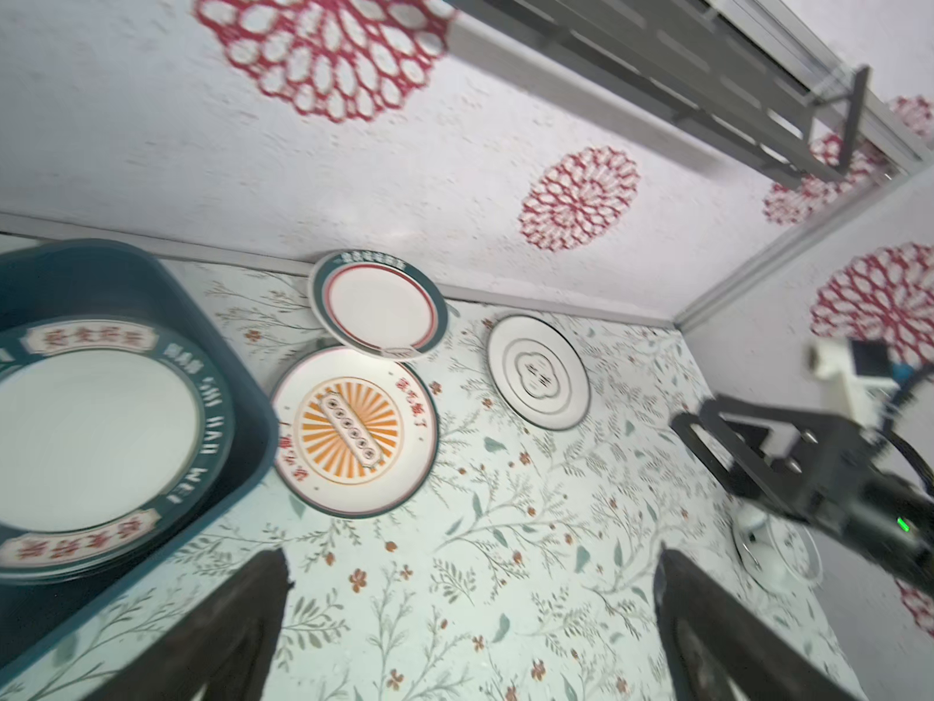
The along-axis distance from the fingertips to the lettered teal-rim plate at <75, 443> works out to 16 cm.
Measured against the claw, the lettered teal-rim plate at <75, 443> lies left.
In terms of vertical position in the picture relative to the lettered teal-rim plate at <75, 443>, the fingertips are further down.
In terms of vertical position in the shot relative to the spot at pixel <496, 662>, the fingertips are further up.
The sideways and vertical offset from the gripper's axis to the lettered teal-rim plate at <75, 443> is 28 cm left and 9 cm down.
